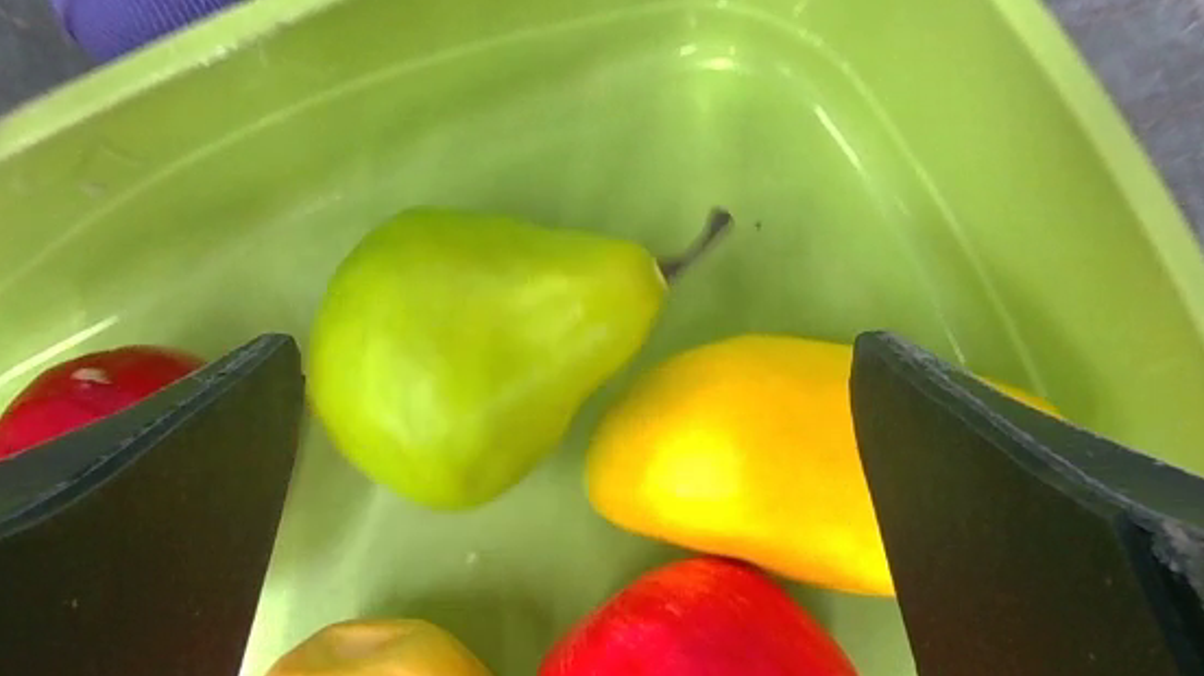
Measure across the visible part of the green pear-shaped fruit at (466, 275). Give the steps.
Actual size ~ 6.2 cm
Opposite edges: (397, 215), (595, 386)
Apparent size = sqrt((595 - 397)**2 + (386 - 215)**2) = 262 px
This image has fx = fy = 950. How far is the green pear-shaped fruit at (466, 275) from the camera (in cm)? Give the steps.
Distance = focal length * actual size / apparent size = 950 * 6.2 / 262 = 22.5 cm
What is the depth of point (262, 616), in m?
0.27
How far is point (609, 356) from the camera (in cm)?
22.4
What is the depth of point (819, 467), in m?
0.21
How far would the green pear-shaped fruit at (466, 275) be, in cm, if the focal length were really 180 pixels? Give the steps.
Distance = focal length * actual size / apparent size = 180 * 6.2 / 262 = 4.3 cm
